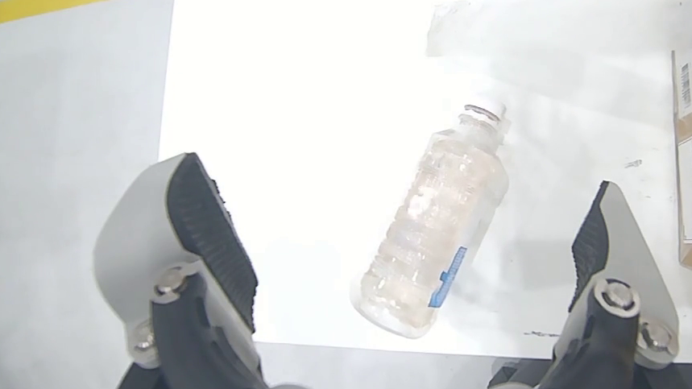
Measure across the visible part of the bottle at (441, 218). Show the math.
Real size ≈ 17.2 cm
Opposite edges: (387, 329), (499, 102)
Size in pixels = √((499 - 387)² + (329 - 102)²) = 253 px
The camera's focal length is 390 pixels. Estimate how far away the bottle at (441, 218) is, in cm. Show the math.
Depth = focal length · real size / size in pixels = 390 · 17.2 / 253 = 26.5 cm
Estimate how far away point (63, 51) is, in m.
1.187
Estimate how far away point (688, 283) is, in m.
0.278
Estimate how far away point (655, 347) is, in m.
0.081
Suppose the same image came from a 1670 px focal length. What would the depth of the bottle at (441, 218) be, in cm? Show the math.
Depth = focal length · real size / size in pixels = 1670 · 17.2 / 253 = 113.5 cm
